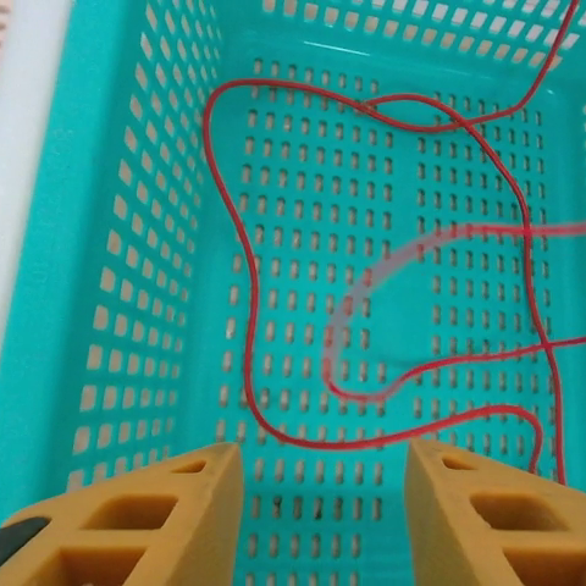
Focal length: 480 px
- How far does the arm still need to advance before the fingertips are even with the teal basket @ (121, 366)?
[A] 3.4cm
[B] 6.8cm
[C] 4.8cm
[D] 2.4cm
- [C]
- Whether the teal basket is to the gripper's right.
[A] No
[B] Yes
- [A]
